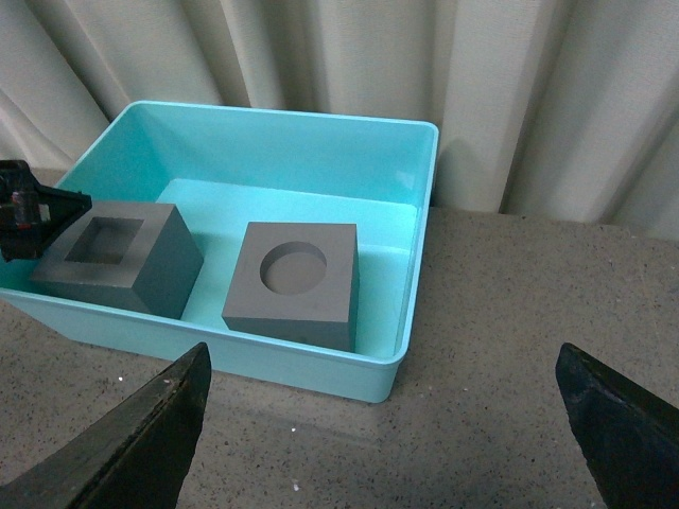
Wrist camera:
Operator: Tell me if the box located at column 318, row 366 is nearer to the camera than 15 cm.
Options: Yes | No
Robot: No
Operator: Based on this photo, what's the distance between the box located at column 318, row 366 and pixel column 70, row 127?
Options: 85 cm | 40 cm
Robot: 40 cm
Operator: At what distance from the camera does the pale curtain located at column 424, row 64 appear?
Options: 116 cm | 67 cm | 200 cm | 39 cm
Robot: 39 cm
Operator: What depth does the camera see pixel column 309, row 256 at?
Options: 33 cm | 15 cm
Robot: 33 cm
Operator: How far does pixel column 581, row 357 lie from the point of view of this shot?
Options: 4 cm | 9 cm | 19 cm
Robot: 9 cm
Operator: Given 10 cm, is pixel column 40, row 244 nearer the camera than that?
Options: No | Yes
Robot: No
